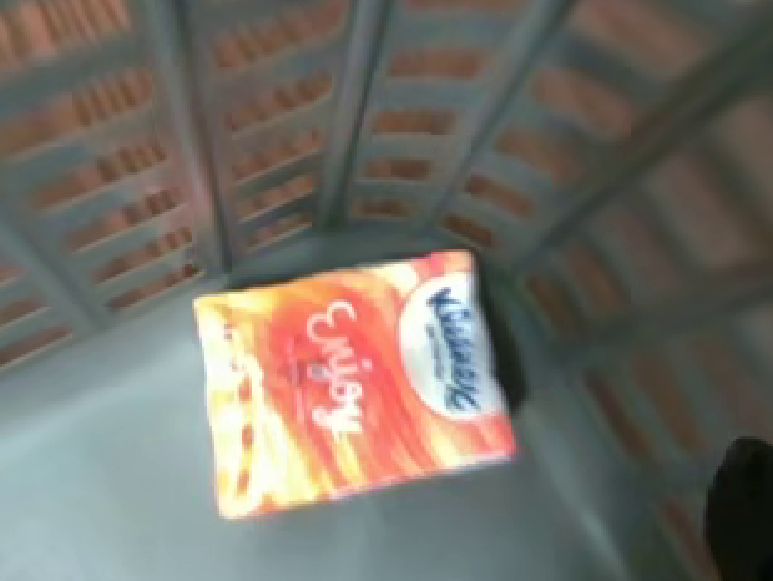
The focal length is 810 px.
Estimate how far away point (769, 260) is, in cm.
14.5
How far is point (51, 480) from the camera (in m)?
0.21
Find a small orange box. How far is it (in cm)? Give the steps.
Position in the image: (352, 392)
Edge pixels: (208, 410), (489, 355)
Apparent span = √((489 − 208)² + (410 − 355)²) = 286 px
Real span ≈ 7.3 cm
Depth = focal length × real span / apparent span = 810 × 7.3 / 286 = 20.7 cm
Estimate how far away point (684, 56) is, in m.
0.13
